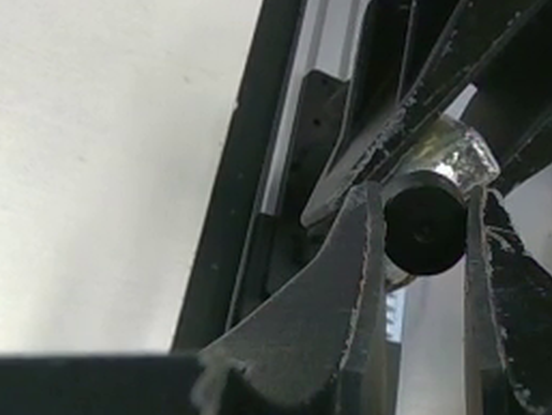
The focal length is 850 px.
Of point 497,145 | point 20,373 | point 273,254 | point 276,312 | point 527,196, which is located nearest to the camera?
point 20,373

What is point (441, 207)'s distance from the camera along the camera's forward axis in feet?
0.448

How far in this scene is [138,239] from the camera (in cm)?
58.0

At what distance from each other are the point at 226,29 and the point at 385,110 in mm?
479

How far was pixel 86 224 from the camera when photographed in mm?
568

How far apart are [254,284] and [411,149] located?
0.409m

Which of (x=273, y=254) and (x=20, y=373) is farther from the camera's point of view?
(x=273, y=254)

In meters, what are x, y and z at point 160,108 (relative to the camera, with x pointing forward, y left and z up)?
(0.622, 0.081, 0.071)

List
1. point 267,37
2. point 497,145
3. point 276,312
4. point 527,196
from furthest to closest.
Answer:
1. point 527,196
2. point 267,37
3. point 497,145
4. point 276,312

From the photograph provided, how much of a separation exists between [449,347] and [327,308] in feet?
1.930

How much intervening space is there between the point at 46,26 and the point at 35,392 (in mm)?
600

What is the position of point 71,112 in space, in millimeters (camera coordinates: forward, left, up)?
(591, 133, 64)

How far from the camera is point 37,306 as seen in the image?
53.7cm

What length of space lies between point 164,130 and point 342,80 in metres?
0.162

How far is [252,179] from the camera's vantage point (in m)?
0.636

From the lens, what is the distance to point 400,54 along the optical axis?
23.0 cm

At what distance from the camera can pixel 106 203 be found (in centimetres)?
57.9

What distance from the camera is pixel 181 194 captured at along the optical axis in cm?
60.6

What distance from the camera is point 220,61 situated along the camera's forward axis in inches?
26.00

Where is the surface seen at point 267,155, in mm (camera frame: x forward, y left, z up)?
(643, 5, 39)

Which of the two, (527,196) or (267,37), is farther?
(527,196)

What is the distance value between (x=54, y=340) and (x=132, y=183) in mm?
114

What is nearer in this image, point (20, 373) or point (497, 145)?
point (20, 373)
